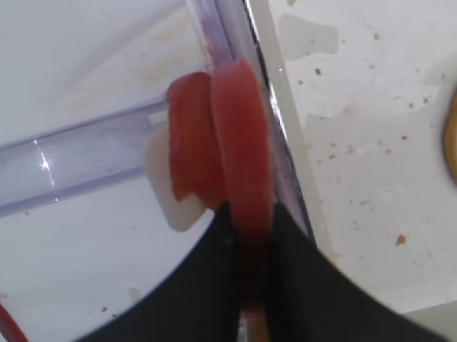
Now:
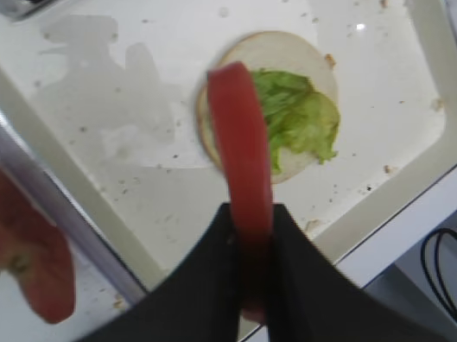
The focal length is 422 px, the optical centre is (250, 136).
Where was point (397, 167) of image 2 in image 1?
out of view
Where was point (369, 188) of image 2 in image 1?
out of view
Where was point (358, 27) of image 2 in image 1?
out of view
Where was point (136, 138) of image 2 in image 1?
[370, 102]
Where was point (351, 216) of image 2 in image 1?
out of view
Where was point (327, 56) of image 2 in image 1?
out of view
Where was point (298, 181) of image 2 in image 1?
out of view
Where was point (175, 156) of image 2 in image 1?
[403, 138]
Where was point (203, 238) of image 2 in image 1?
on the gripper
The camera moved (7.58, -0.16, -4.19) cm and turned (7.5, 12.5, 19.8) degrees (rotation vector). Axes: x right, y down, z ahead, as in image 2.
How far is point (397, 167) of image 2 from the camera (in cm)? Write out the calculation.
Same point in image 1: out of view, so can't triangulate
Estimated depth ≈ 32.5 cm
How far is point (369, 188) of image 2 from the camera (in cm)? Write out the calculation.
Same point in image 1: out of view, so can't triangulate
Estimated depth ≈ 31.9 cm
